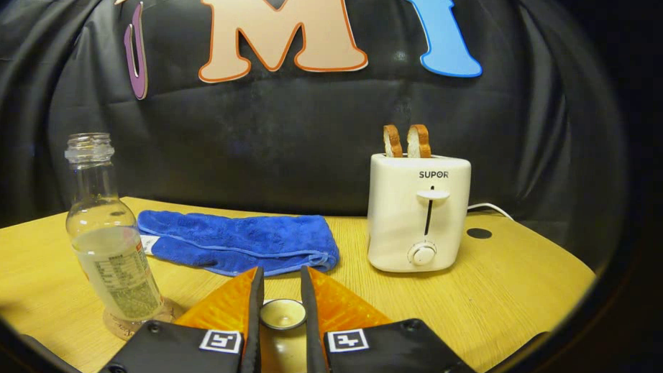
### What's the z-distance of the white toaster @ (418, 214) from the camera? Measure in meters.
In camera coordinates, the white toaster @ (418, 214) has a depth of 0.271 m.

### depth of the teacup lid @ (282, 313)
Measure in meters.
From where the picture was taken, the teacup lid @ (282, 313) is about 0.105 m away.

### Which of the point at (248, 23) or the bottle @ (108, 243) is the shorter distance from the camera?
Out of the point at (248, 23) and the bottle @ (108, 243), closest to the camera is the bottle @ (108, 243).

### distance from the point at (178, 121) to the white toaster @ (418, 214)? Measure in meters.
In the real scene, the point at (178, 121) and the white toaster @ (418, 214) are separated by 0.571 m, point to point.

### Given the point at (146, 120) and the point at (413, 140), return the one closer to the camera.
The point at (146, 120) and the point at (413, 140) differ in depth, and the closer of them is the point at (413, 140).

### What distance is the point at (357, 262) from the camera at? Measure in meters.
The range from the camera to the point at (357, 262) is 0.344 m.

